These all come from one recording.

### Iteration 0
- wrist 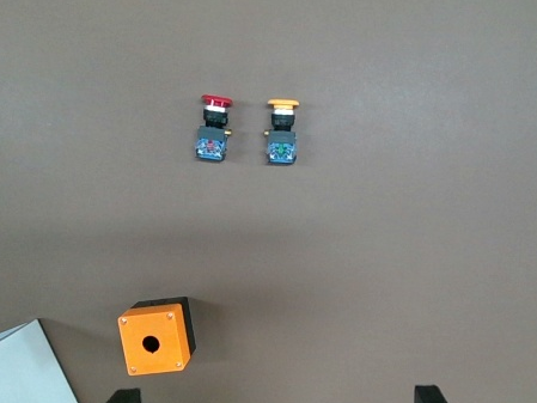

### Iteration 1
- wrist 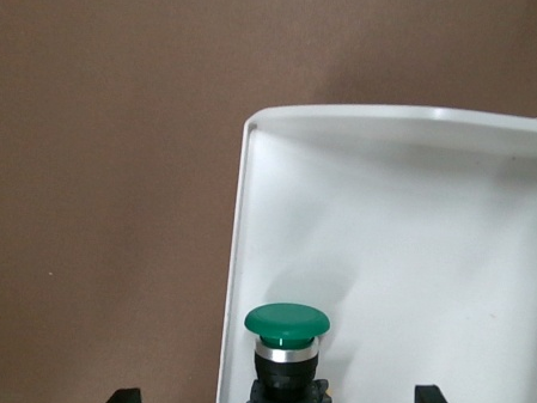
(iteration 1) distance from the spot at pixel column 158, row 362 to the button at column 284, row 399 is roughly 5.8 inches

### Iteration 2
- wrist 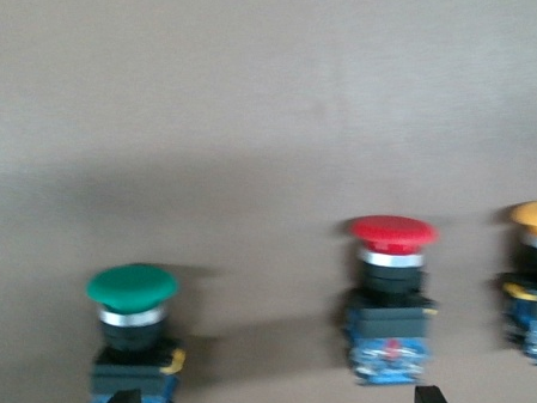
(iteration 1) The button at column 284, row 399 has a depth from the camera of 7.8 inches.
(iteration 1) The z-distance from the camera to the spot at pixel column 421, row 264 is 8.7 inches.
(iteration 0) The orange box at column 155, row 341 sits 23.0 inches from the camera.
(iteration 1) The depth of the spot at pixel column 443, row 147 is 8.6 inches.
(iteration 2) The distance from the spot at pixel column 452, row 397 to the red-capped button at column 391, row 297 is 3.3 inches.
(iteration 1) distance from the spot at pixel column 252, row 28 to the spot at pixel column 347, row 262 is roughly 6.9 inches
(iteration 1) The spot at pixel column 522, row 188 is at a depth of 8.5 inches.
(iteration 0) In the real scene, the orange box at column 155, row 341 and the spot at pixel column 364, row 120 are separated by 15.0 inches, point to point.
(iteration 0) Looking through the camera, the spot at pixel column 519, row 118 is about 22.2 inches away.
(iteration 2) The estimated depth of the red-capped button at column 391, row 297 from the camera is 8.2 inches.
